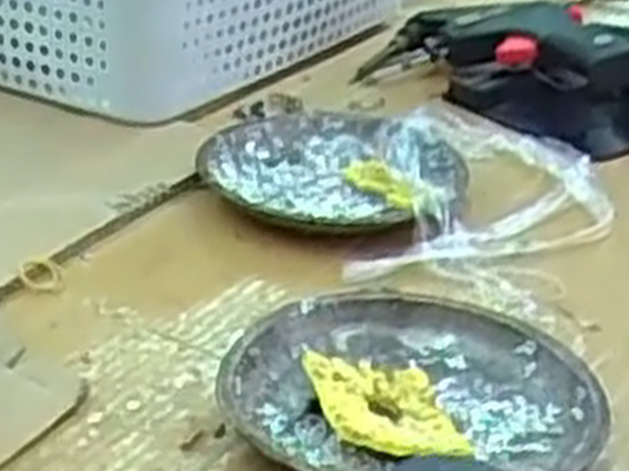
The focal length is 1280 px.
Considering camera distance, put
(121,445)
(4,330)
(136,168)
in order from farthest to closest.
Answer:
(136,168)
(4,330)
(121,445)

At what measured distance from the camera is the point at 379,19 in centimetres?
99.8

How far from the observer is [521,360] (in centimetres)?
56.6

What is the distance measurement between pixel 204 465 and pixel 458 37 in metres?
0.479

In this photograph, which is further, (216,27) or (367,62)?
(367,62)

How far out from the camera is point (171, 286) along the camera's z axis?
64.9cm

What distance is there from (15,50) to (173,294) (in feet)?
0.918

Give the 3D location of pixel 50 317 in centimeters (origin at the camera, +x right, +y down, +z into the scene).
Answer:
(-12.5, 3.9, 60.1)

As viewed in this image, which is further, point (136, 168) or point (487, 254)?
point (136, 168)

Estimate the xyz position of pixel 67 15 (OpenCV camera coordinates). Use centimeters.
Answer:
(-15.7, -14.0, 80.1)

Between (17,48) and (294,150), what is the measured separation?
0.212 metres

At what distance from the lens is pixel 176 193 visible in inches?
28.43

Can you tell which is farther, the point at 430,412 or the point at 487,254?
the point at 487,254

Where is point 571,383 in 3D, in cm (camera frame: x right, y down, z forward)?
(10.4, 6.0, 54.4)

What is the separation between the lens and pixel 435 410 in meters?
0.535

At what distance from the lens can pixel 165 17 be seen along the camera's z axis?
78.4cm

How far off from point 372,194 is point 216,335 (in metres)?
0.173

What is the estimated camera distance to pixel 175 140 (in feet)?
2.575

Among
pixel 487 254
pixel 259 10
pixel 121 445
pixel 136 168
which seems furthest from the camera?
pixel 259 10

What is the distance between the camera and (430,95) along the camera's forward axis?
0.892 meters

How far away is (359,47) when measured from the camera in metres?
0.955

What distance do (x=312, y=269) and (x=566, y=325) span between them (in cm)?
12.6

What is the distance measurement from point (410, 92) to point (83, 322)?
367 mm
